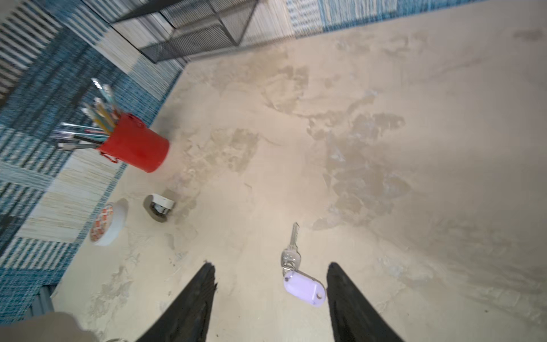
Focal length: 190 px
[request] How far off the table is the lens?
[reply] approximately 247 millimeters
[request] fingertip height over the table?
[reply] approximately 150 millimeters
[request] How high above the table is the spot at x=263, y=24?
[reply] approximately 30 millimeters
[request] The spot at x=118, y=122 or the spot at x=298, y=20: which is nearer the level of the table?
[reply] the spot at x=298, y=20
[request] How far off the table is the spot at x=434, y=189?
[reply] approximately 0 millimeters
